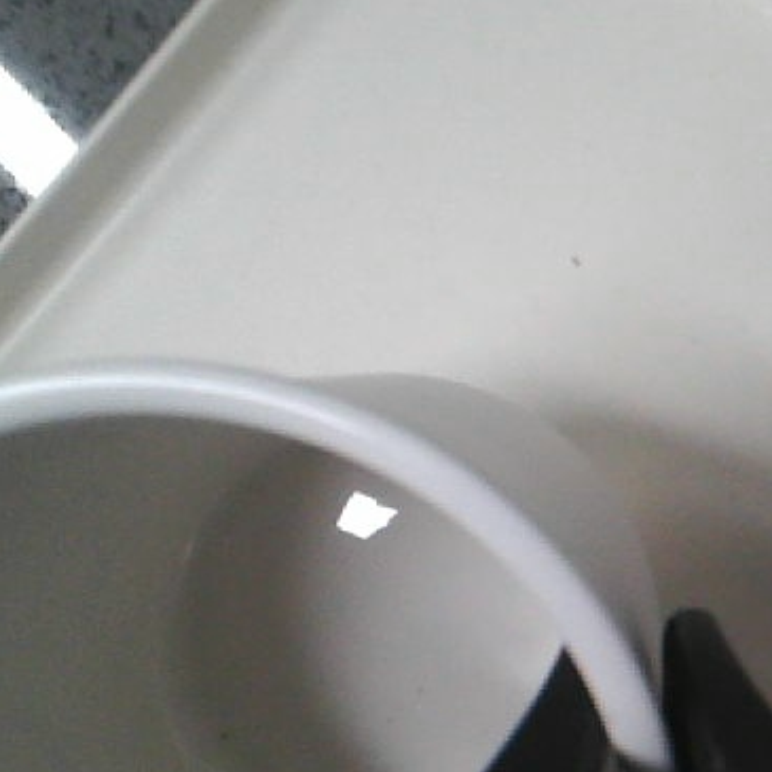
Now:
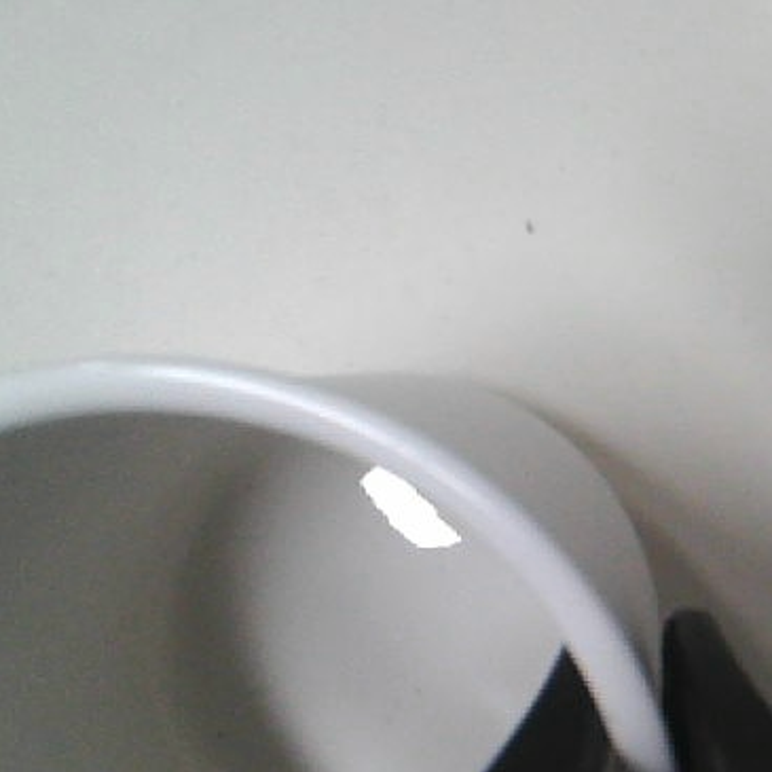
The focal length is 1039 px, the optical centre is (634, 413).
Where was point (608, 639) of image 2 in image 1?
moved
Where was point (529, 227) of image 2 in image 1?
[576, 261]
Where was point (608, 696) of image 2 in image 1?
moved
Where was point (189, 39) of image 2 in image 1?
[272, 229]
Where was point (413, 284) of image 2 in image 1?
[497, 346]
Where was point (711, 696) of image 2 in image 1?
on the gripper
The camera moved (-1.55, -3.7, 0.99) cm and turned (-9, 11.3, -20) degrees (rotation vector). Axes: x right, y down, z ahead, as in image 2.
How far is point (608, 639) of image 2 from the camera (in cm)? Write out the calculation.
In image 1: it moved, so can't triangulate
Depth by eye ~ 9.1 cm
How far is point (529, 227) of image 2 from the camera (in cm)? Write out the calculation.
In image 1: (576, 261)
Lens distortion: small
With the camera's turn undone = (576, 261) rotated by (9, -11.3, 20) degrees = (453, 37)
Parallax in y = 37 - 227 = -190 px
Pixels from centre = 37 - 413 = -376 px
Depth = (focal length * move down - pixels from centre * move ahead) / parallax = (1039 * (-3.7) - (-376) * 0.99) / (-190) = (-3844.3 - (-372.24)) / (-190) = -3472.06 / (-190) = 18.3 cm
